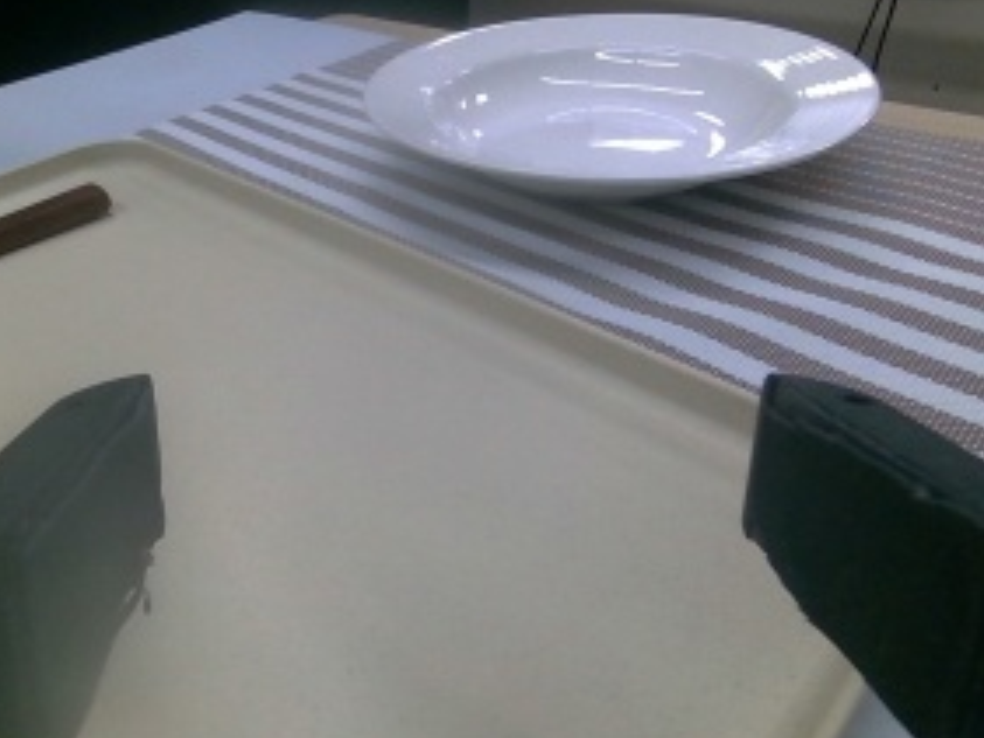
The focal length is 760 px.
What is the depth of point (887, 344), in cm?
22.6
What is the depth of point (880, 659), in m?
0.075
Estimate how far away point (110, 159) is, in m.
0.379
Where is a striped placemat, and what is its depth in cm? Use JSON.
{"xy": [901, 271], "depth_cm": 25.7}
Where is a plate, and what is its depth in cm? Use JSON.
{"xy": [600, 106], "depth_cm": 38.3}
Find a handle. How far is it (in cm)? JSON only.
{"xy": [71, 208], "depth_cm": 32.6}
